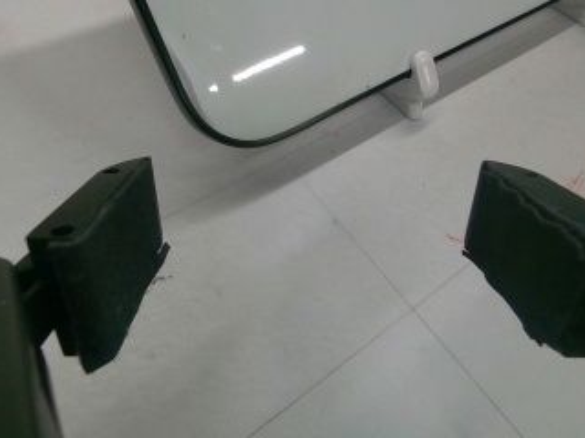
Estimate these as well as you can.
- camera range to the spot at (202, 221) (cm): 17.6
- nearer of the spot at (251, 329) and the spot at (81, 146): spot at (251, 329)
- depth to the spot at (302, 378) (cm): 14.6
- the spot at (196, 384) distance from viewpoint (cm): 14.2
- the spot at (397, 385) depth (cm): 14.7
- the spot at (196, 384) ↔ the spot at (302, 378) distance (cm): 3.8
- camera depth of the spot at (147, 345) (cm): 14.7
